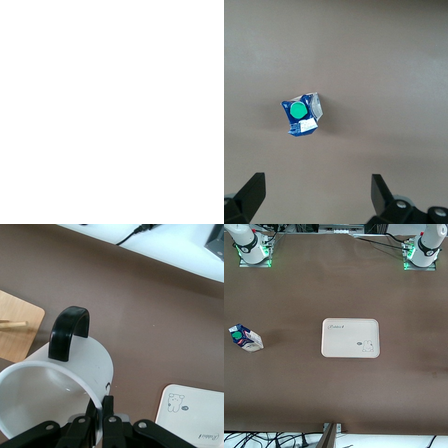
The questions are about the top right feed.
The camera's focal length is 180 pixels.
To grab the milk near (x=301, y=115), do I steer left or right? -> Left.
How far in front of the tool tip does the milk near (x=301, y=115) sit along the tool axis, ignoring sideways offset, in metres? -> Approx. 0.204 m.
